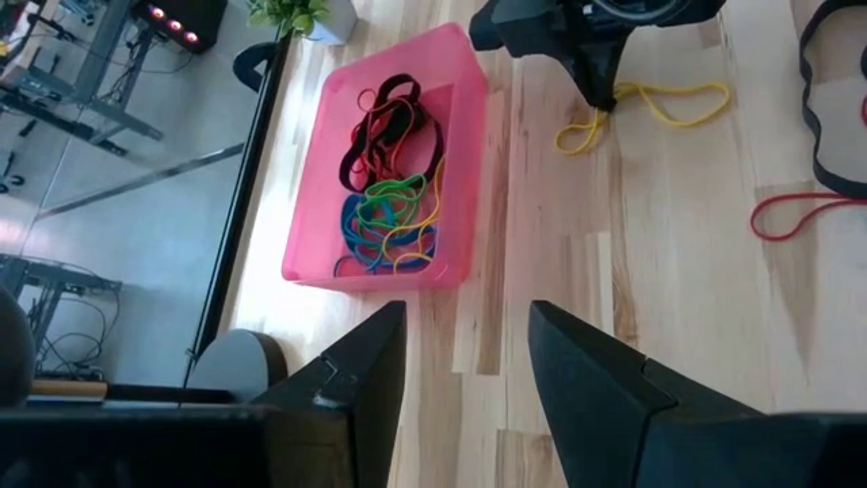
Before approaching the translucent pink bin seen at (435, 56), how far must I move horizontally and vertically to be lined up?
[A] 0.01 m left; 0.09 m up
[B] 0.01 m left; 0.09 m down
Answer: [A] 0.01 m left; 0.09 m up
What's the remaining forward stroke to the translucent pink bin?
[A] 0.41 m
[B] 0.20 m
[C] 0.81 m
Answer: [A] 0.41 m
